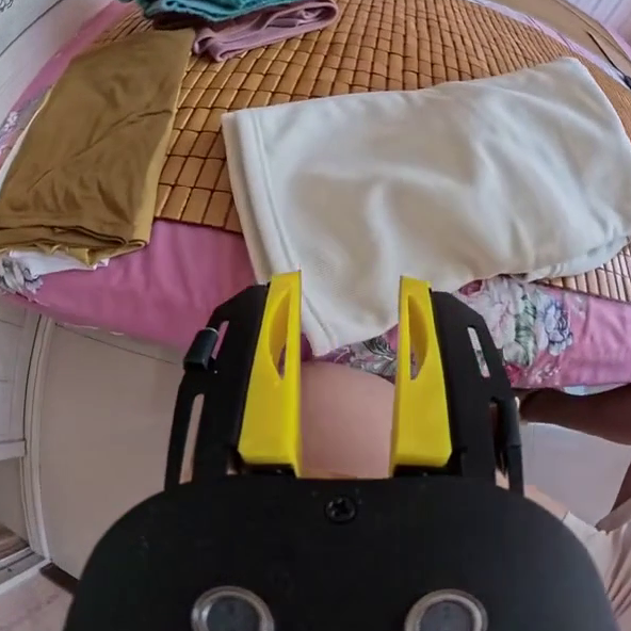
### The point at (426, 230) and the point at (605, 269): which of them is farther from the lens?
point at (605, 269)

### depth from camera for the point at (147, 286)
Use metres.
0.269

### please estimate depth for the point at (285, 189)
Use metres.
0.258

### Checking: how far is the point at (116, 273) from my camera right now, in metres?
0.268

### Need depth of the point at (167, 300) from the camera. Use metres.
0.270

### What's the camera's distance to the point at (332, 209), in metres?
0.252

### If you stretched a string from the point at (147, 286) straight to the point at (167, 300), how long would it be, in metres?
0.026

